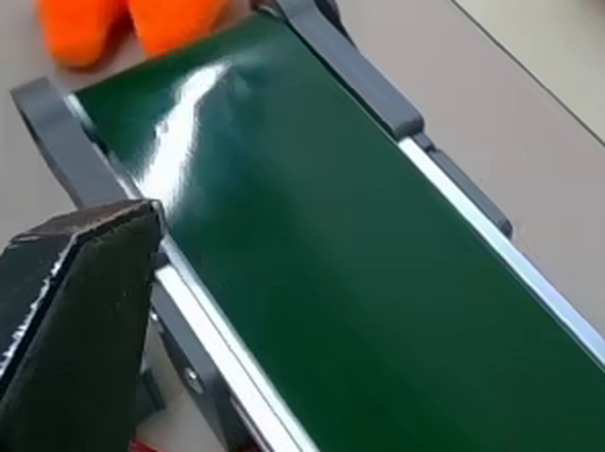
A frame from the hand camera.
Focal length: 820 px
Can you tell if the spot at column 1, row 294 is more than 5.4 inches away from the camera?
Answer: No.
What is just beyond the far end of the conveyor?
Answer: Bright orange, fuzzy-looking rounded shapes are just beyond its far end.
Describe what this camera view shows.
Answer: A small conveyor with an empty, shiny green belt runs diagonally across a pale surface, with metal rails and grey brackets along its sides. Part of a dark, worn gripper finger shows at the lower left. Some bright orange fuzzy shapes are at the top left.
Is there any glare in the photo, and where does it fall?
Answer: Yes, a bright white reflection falls on the shiny surface of the belt, toward its far left side.
